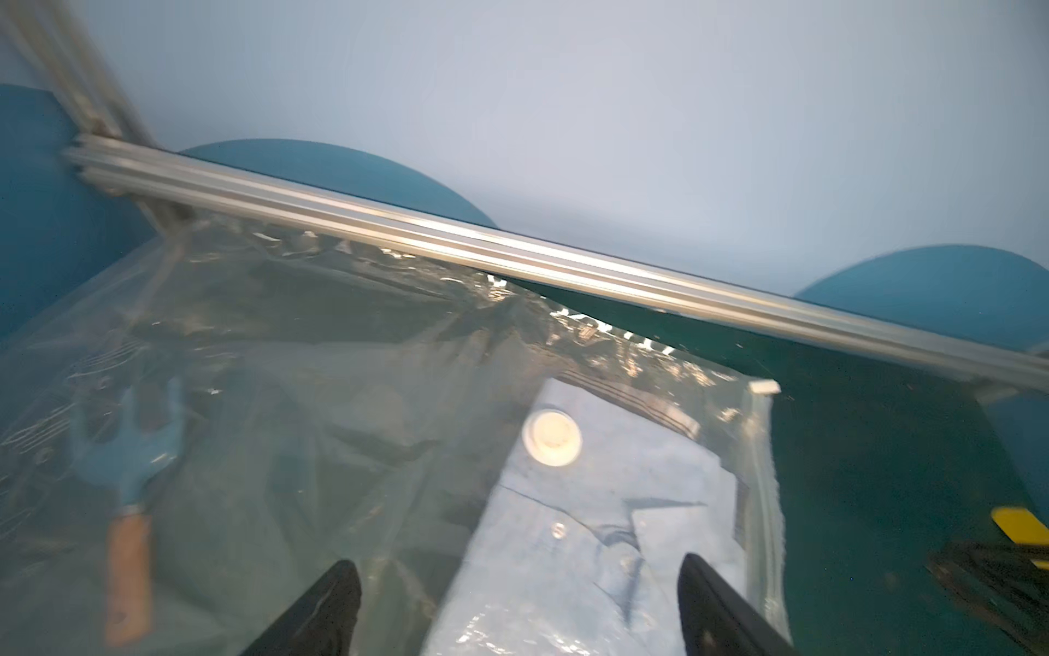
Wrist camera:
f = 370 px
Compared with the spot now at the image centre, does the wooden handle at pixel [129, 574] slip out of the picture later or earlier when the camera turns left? Later
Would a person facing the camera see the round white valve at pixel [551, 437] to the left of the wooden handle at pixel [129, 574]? Yes
